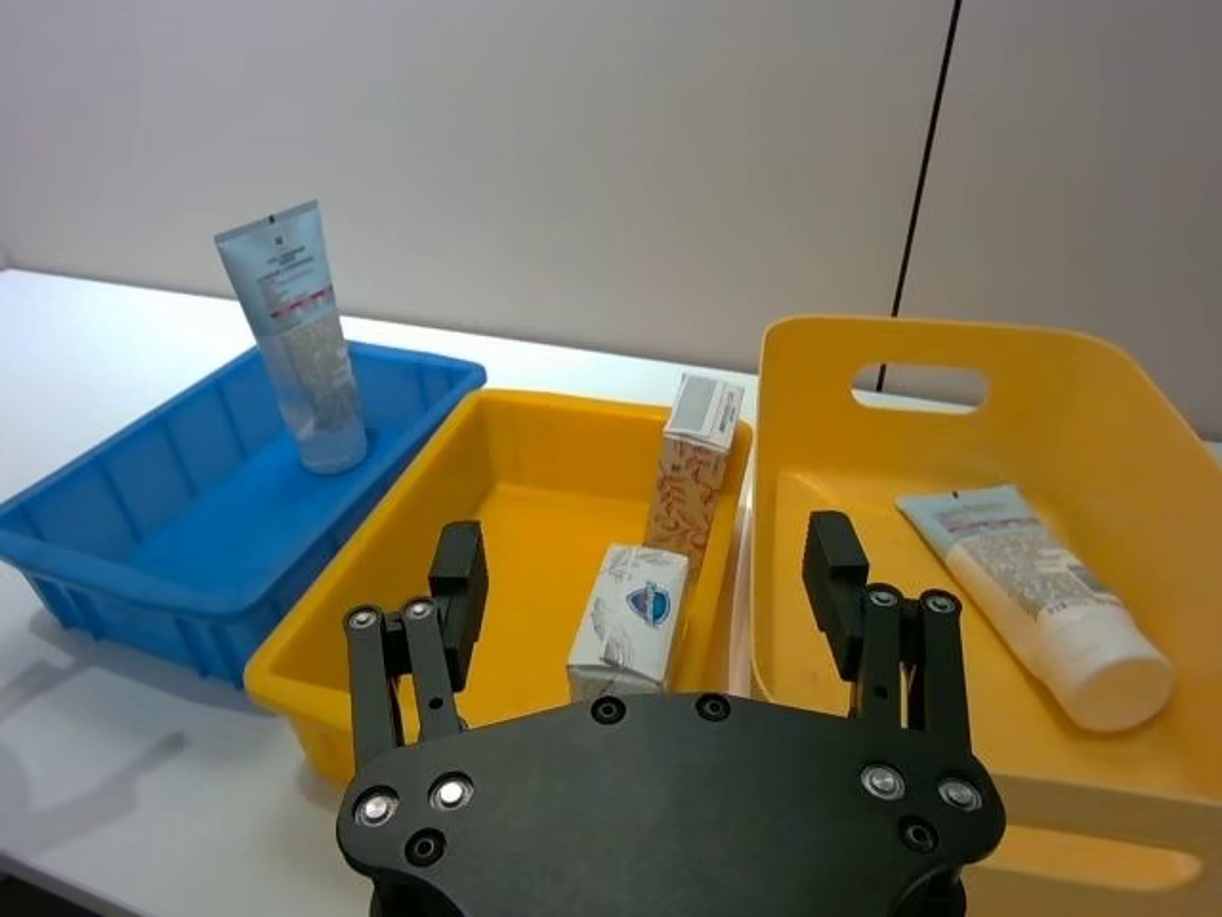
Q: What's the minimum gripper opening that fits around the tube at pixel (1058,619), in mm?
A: Around 58 mm across.
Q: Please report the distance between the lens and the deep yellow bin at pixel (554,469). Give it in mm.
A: Maybe 479 mm.
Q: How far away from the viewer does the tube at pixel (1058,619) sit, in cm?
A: Roughly 35.4 cm.
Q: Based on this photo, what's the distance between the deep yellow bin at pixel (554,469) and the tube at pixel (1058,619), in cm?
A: Roughly 28.8 cm.
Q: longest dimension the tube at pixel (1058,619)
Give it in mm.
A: It's 172 mm long.
